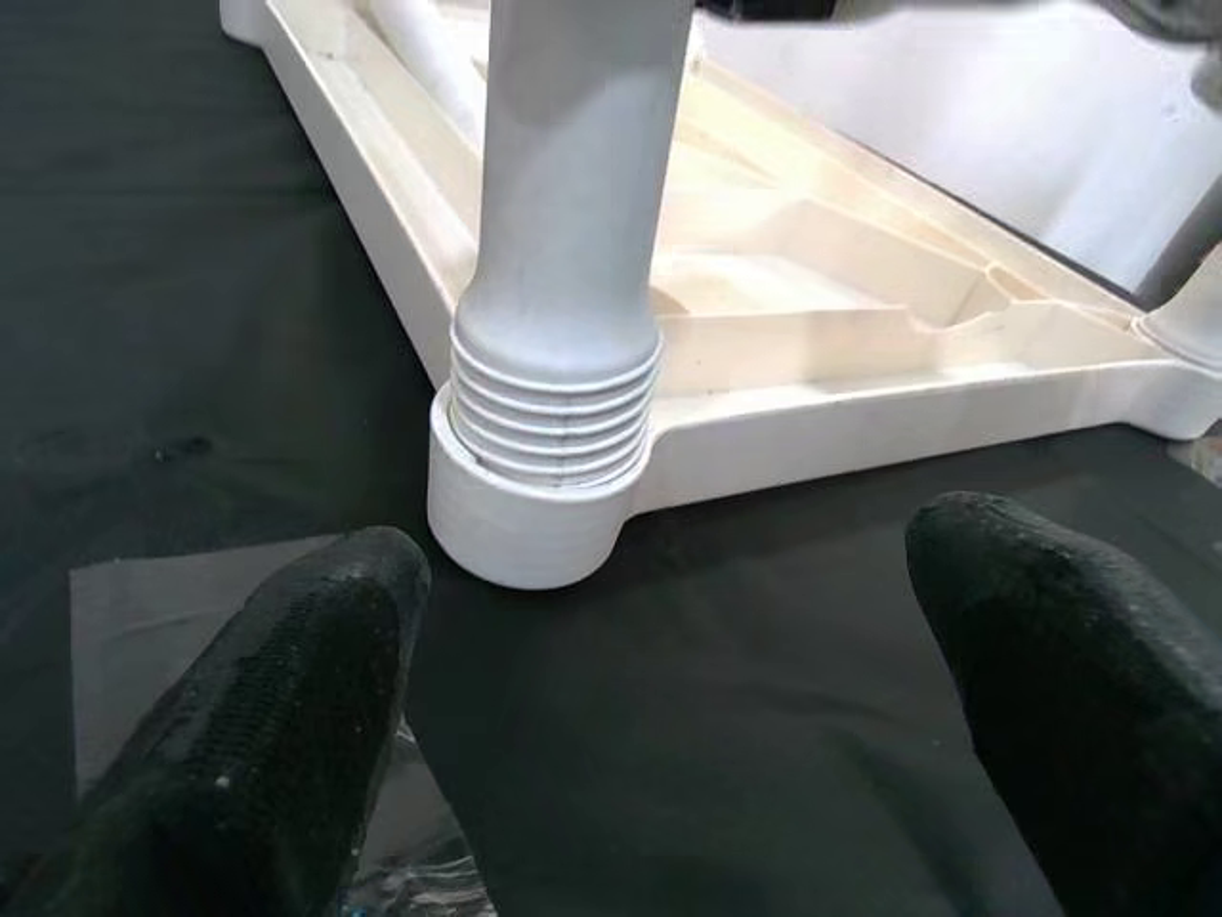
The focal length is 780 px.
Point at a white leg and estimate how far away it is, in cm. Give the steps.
Location: (541, 415)
Edge pixels: (473, 279), (648, 298)
Size in pixels = sqrt((648 - 473)**2 + (298 - 279)**2) = 176 px
Physical size ~ 3.7 cm
Distance from the camera = focal length * physical size / size in pixels = 780 * 3.7 / 176 = 16.4 cm
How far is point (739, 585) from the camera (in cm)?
22.6
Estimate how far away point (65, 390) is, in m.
0.22
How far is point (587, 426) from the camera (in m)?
0.17
